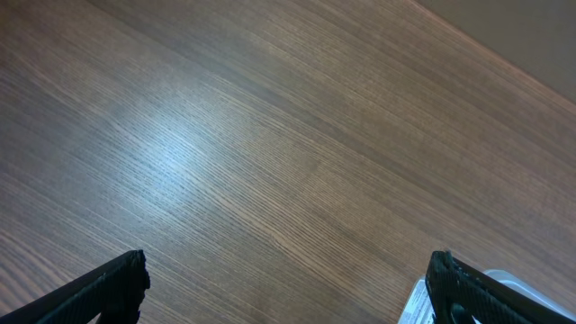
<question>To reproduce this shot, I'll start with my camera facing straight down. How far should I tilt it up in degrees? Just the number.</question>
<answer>19</answer>
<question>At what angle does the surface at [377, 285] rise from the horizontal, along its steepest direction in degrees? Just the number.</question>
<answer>0</answer>
